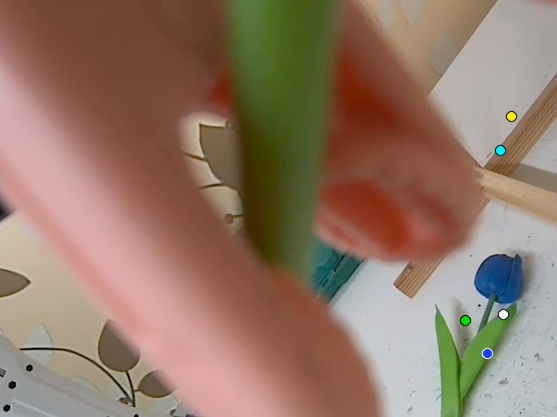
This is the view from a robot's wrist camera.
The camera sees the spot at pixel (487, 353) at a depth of 38 centimeters.
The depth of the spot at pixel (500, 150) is 49 centimeters.
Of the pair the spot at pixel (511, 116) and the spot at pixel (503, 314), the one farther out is the spot at pixel (511, 116).
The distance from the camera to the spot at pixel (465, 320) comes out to 43 centimeters.
